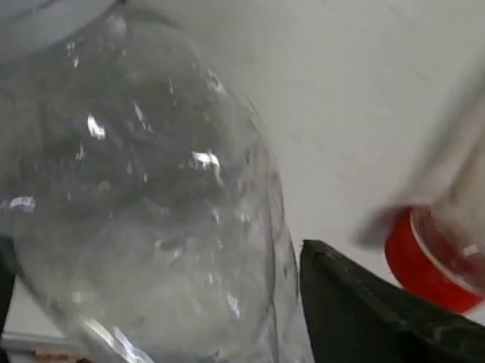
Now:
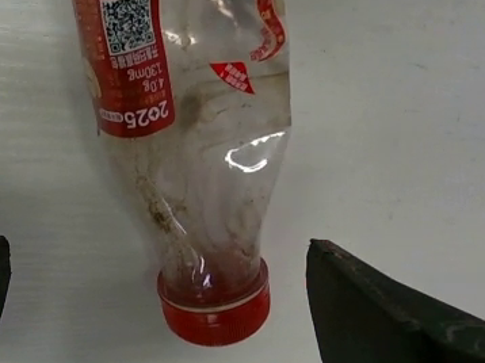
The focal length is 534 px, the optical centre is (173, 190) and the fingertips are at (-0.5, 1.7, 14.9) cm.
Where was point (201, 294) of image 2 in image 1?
[456, 257]
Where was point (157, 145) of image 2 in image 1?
out of view
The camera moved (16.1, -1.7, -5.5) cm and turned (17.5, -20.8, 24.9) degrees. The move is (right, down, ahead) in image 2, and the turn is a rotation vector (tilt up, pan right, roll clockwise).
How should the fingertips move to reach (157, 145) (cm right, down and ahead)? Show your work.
Same point in image 1: out of view, so can't triangulate
Estimated depth ≈ 14.7 cm
Right of the camera = (x - centre x) * depth / focal length = (157 - 173) * 14.7 / 534 = -0.4 cm
Down from the camera = (y - centre y) * depth / focal length = (145 - 190) * 14.7 / 534 = -1.2 cm
From the fingertips = (right, down, depth) - fingertips = (-0.4, -1.2, 14.7) - (-0.5, 1.7, 14.9) = (0.1, -2.9, -0.2) cm
Between the fingers? no
